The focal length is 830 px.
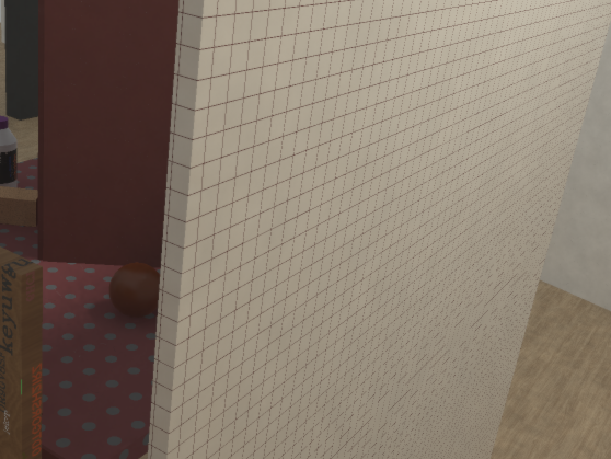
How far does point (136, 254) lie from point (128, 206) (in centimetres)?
7.2

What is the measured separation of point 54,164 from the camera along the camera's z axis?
106.8cm

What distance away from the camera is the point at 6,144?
1284 mm

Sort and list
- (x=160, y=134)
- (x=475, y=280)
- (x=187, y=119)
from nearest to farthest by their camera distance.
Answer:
(x=187, y=119) → (x=160, y=134) → (x=475, y=280)

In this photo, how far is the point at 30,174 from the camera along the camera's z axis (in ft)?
4.575

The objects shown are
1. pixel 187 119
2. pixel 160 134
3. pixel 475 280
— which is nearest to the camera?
pixel 187 119

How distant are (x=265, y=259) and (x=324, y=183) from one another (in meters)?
0.099

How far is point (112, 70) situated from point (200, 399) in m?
0.499

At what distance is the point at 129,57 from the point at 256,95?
457 millimetres

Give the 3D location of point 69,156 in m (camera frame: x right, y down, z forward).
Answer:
(-0.303, -0.094, 1.066)

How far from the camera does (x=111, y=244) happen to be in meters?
1.124

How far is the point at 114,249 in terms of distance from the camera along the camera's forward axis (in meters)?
1.127

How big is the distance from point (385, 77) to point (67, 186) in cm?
48.5

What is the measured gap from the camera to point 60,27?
99.9 cm

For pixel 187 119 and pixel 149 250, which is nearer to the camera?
pixel 187 119

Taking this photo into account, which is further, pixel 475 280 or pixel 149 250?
pixel 475 280

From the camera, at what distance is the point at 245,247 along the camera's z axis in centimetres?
67.8

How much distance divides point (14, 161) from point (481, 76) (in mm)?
733

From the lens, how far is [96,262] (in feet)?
3.713

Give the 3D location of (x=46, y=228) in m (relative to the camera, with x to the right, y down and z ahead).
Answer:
(-0.344, -0.001, 1.102)

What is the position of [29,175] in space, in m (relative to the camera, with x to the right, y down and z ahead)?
(-0.463, -0.090, 1.390)

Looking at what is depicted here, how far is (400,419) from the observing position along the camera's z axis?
1.225 m
